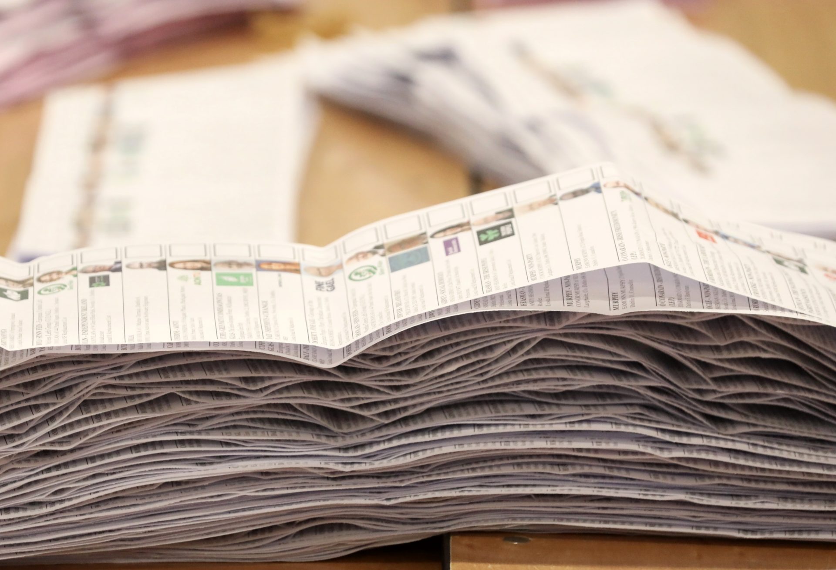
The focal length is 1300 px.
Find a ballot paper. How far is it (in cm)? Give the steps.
Location: (170, 159)
Opposite edges: (25, 195), (313, 125)
Apparent size = √((313 - 25)² + (195 - 125)²) = 296 px
Real size ≈ 22.0 cm
Distance from the camera = focal length × real size / apparent size = 1300 × 22.0 / 296 = 96.6 cm
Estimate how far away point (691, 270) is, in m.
0.666
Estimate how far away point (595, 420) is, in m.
0.711
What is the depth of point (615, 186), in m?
0.684
